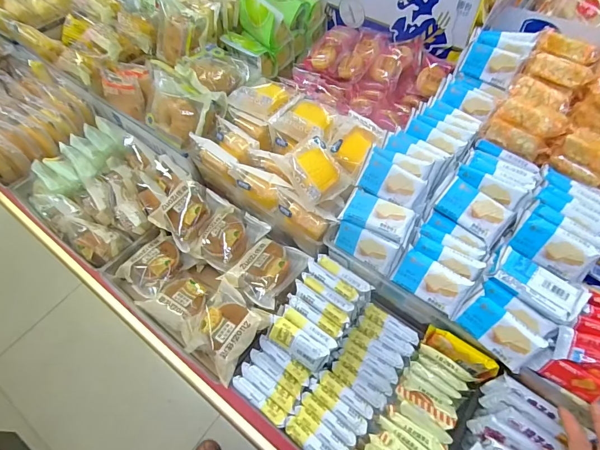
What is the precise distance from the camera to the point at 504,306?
45.0cm

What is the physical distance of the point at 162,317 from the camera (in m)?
0.609

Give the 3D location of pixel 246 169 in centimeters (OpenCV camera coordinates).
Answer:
(-8.9, -9.2, 59.5)

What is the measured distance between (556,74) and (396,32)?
33.3 cm

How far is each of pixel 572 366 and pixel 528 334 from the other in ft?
0.199

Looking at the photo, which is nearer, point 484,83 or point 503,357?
point 503,357

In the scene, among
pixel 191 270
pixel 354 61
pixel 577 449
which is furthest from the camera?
pixel 354 61

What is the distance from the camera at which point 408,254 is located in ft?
1.625

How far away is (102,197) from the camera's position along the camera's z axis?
0.690 meters

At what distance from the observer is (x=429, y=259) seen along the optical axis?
0.486 metres

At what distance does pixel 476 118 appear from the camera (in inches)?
23.36

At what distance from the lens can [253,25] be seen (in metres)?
0.771

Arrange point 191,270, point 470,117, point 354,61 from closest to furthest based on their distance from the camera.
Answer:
point 470,117 → point 191,270 → point 354,61

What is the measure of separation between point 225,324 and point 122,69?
0.601 meters

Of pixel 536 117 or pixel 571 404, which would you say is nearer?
pixel 571 404

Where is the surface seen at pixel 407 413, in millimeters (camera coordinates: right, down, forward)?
(147, 257, 490)

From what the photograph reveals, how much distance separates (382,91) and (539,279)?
0.467 metres

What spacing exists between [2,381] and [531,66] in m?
1.854

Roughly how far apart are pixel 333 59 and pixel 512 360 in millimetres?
637

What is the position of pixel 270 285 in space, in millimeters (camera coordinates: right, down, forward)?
(-46, 96, 566)

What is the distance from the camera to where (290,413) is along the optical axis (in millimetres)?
509

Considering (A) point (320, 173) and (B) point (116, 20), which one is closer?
(A) point (320, 173)

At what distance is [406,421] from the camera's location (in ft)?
1.597
